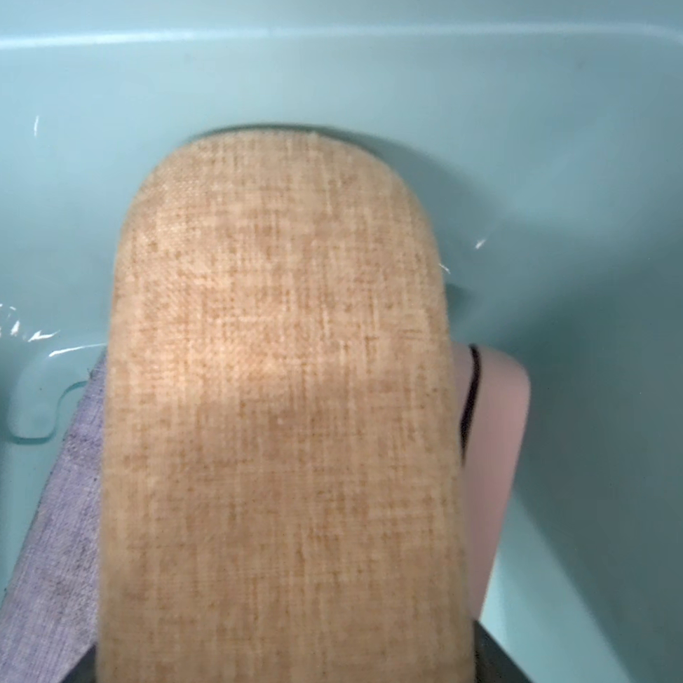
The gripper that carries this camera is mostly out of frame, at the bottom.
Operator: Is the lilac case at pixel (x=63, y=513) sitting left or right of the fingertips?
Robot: left
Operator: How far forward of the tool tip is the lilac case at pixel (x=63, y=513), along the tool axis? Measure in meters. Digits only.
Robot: 0.048
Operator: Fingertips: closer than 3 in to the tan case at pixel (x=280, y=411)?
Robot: Yep.
